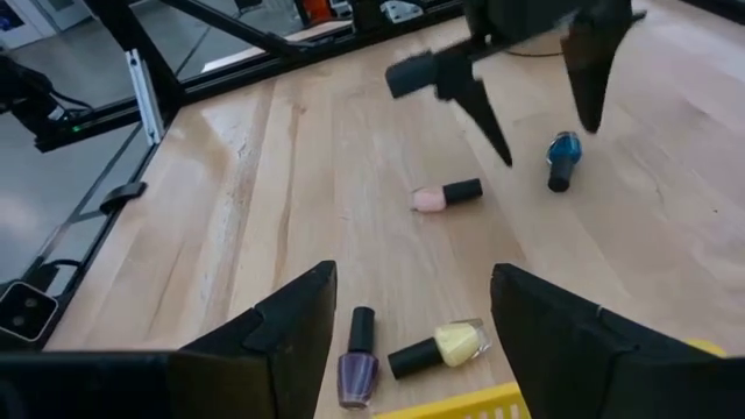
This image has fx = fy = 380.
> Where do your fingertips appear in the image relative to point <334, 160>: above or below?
below
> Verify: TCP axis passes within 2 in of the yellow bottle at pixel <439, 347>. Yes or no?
no
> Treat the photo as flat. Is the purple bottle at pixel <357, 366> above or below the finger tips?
below
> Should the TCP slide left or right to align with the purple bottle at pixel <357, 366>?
left
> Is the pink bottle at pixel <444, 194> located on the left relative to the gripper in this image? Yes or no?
no
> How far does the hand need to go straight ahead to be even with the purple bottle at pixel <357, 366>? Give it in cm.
8.4 cm
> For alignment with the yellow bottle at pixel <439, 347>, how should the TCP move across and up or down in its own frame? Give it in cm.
2.7 cm right, 9.8 cm down
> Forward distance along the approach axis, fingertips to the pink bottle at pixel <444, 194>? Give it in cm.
20.3 cm
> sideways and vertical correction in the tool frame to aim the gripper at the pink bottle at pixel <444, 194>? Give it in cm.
4.6 cm right, 4.2 cm down
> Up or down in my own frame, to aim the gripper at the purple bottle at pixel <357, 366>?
down
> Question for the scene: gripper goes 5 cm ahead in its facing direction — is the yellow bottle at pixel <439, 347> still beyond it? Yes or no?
yes
